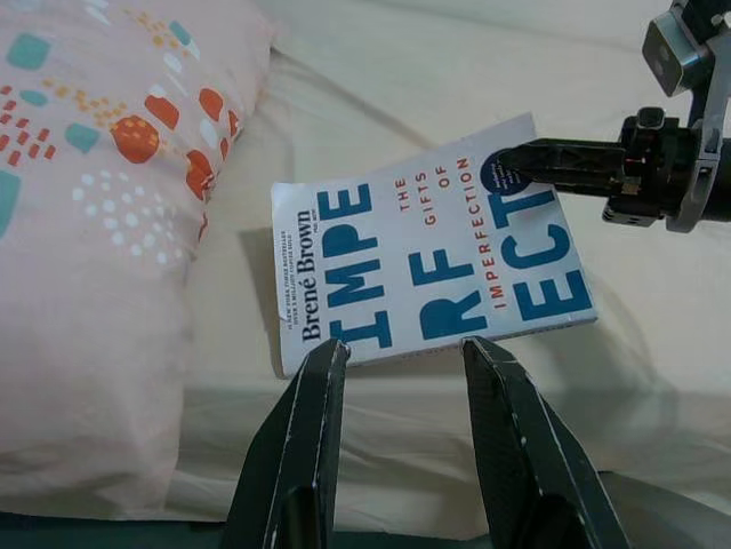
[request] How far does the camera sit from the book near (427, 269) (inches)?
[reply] Approximately 12.3 inches
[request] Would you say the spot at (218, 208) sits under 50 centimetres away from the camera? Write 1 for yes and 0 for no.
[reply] 1
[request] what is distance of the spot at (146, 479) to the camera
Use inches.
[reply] Approximately 9.7 inches
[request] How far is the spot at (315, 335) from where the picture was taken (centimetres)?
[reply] Approximately 31.2 centimetres
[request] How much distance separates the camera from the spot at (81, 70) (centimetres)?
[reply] Approximately 29.0 centimetres
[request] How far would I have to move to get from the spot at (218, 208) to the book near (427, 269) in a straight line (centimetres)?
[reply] Approximately 19.6 centimetres
